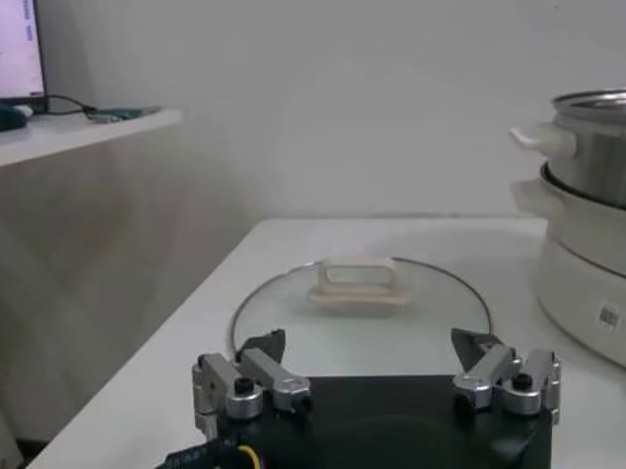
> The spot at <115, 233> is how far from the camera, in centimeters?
92.0 centimeters.
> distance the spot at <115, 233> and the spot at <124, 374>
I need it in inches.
Looks like 22.4 inches.
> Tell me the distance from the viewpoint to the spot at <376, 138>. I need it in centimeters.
About 71.6 centimeters.
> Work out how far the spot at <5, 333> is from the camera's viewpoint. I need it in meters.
The spot at <5, 333> sits about 1.121 meters away.
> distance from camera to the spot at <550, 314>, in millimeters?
I'd estimate 417 millimeters.
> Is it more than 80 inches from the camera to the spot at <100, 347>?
no
